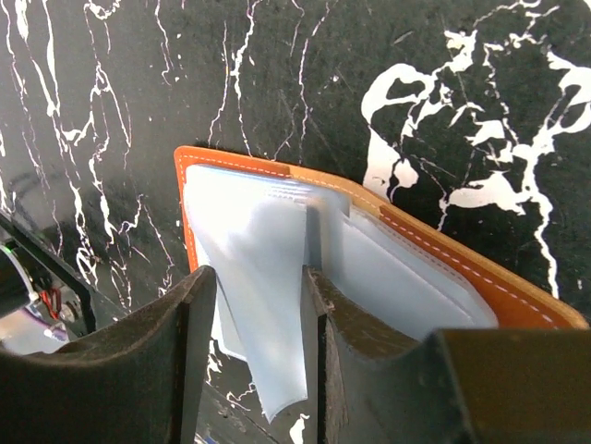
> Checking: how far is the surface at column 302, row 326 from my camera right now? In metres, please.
approx. 0.15 m
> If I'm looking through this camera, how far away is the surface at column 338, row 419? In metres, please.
approx. 0.07 m
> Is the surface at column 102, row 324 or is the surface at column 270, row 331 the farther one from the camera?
the surface at column 102, row 324
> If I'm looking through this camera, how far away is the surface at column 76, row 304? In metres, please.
approx. 0.33 m
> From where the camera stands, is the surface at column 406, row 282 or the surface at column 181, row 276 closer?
the surface at column 406, row 282
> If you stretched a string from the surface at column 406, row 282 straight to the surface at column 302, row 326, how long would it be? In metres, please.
approx. 0.04 m
